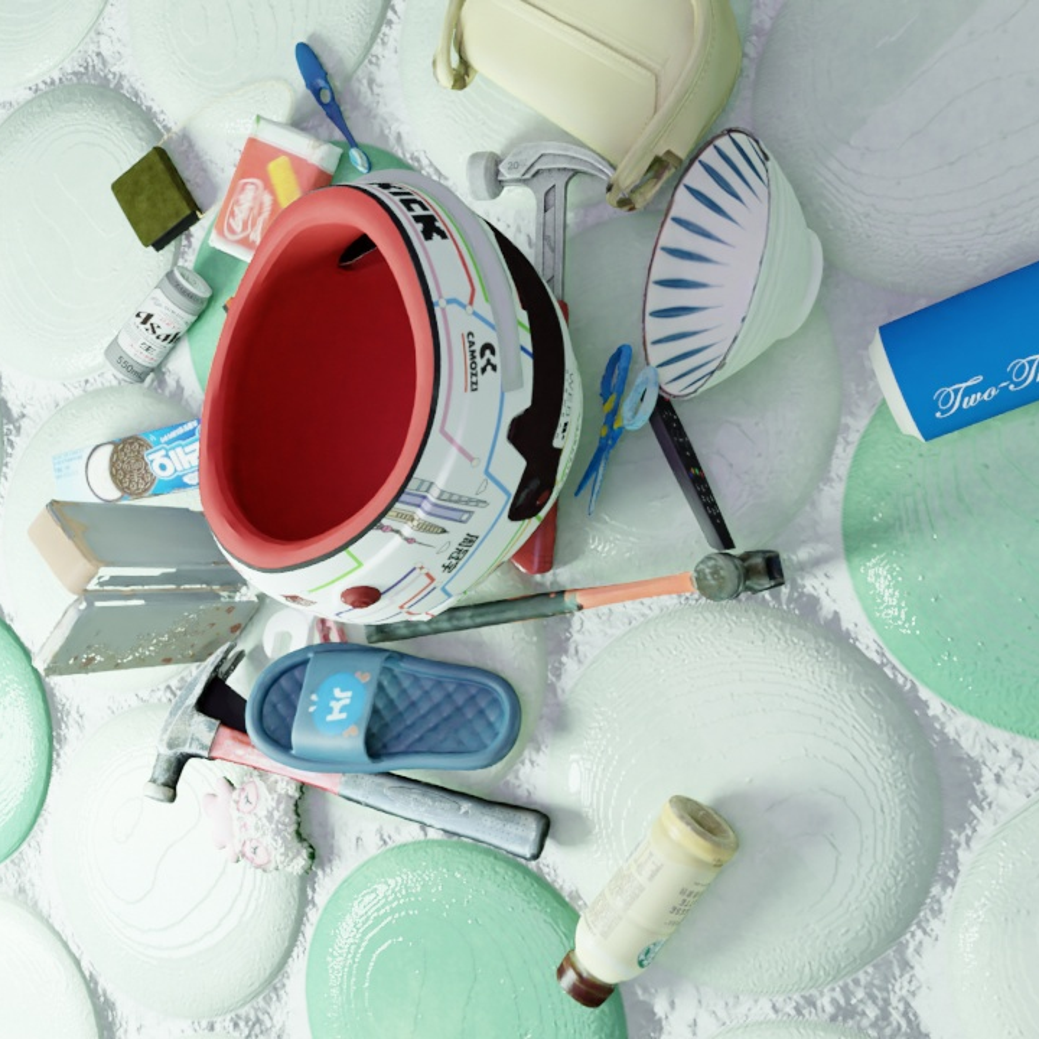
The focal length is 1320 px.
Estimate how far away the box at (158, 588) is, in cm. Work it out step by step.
Edges: (29, 530), (260, 605)
Physical span across the view ≈ 19.1 cm
Span in pixels = √((260 − 29)² + (605 − 530)²) = 243 px
Depth = focal length × physical span / span in pixels = 1320 × 19.1 / 243 = 103.8 cm
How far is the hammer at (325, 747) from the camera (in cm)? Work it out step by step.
Edges: (156, 757), (549, 818)
Physical span across the view ≈ 31.2 cm
Span in pixels = √((549 − 156)² + (818 − 757)²) = 398 px
Depth = focal length × physical span / span in pixels = 1320 × 31.2 / 398 = 103.5 cm
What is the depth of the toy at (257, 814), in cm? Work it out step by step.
Edges: (200, 798), (300, 798)
Physical span across the view ≈ 8.3 cm
Span in pixels = 300 − 200 = 100 px
Depth = focal length × physical span / span in pixels = 1320 × 8.3 / 100 = 109.6 cm
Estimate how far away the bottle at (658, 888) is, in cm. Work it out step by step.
Edges: (713, 810), (570, 996)
Physical span across the view ≈ 16.5 cm
Span in pixels = √((713 − 570)² + (996 − 810)²) = 235 px
Depth = focal length × physical span / span in pixels = 1320 × 16.5 / 235 = 92.7 cm
